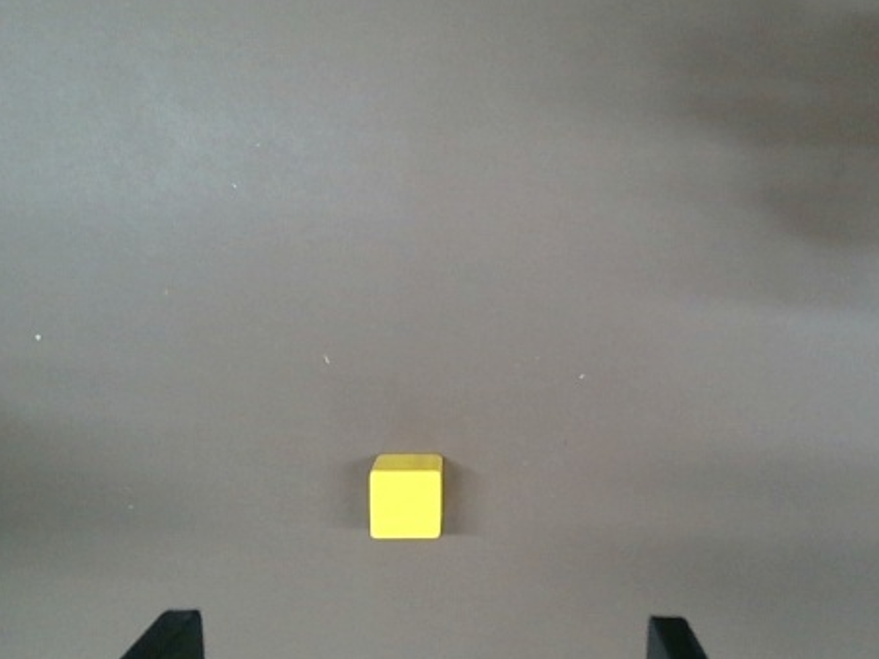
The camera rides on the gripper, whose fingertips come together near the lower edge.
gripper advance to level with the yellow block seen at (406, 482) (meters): 0.355
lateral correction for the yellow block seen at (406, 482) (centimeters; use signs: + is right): -3.9
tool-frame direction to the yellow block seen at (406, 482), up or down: down
